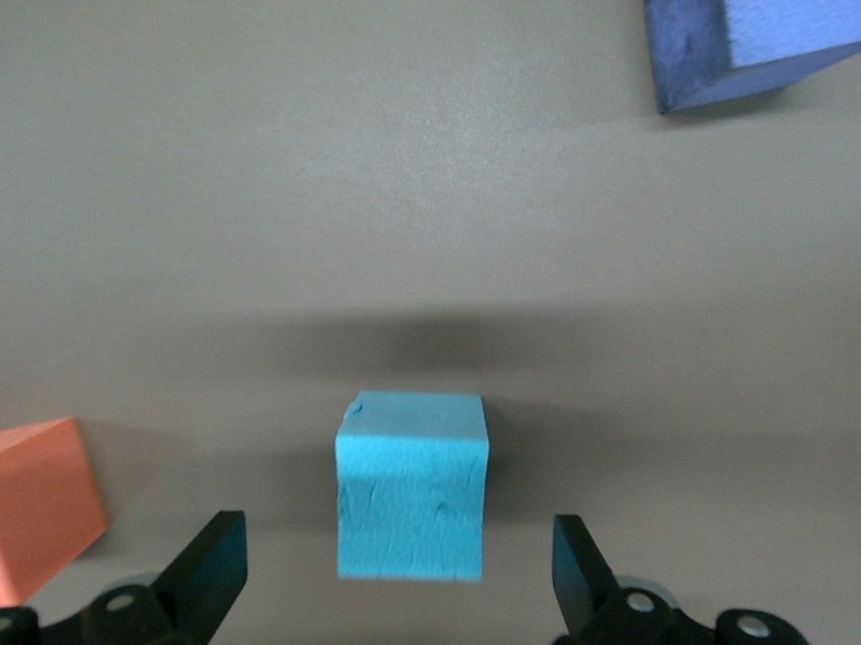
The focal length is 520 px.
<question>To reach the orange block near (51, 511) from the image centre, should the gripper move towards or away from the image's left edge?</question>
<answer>towards</answer>
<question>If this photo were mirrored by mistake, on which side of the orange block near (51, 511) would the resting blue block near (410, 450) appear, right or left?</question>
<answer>left</answer>
